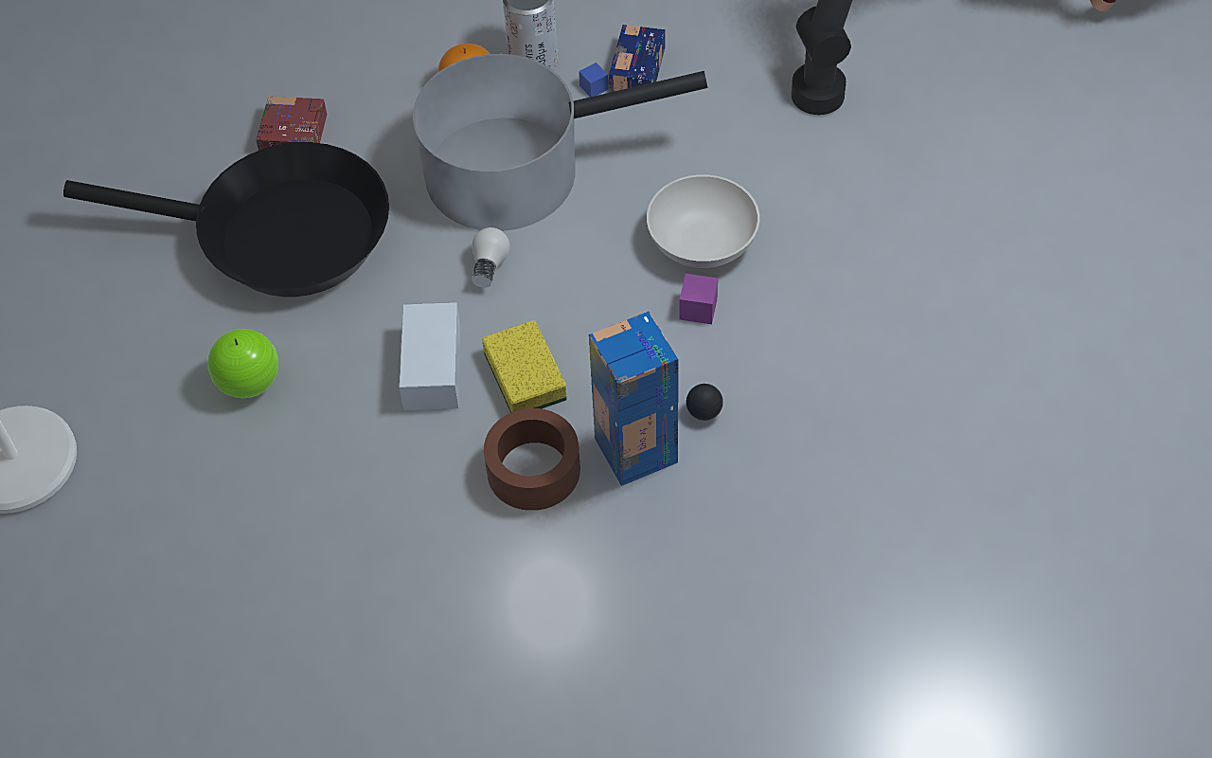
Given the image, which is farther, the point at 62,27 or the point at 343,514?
the point at 62,27

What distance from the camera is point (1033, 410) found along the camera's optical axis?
2.12m

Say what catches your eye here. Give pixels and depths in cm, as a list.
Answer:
- bowl [703,220]: 229.3 cm
- sponge [525,368]: 213.5 cm

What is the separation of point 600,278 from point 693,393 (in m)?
0.23

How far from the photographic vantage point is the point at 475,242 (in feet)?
7.34

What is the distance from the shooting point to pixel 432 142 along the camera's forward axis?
235.8 cm

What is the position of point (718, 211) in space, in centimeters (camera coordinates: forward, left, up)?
(229.3, -14.1, 21.0)

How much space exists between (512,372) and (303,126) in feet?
1.61

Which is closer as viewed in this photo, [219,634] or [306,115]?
[219,634]

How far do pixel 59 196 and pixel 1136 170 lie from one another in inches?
54.41

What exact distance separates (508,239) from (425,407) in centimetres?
27.3

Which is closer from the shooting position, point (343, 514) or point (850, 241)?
point (343, 514)

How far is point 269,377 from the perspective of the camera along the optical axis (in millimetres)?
2126

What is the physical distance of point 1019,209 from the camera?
229.4 cm

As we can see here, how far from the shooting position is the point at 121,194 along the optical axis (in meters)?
2.27

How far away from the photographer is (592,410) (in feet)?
7.01

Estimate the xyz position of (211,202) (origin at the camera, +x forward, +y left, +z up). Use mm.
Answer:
(2293, 495, 222)

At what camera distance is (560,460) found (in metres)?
2.10
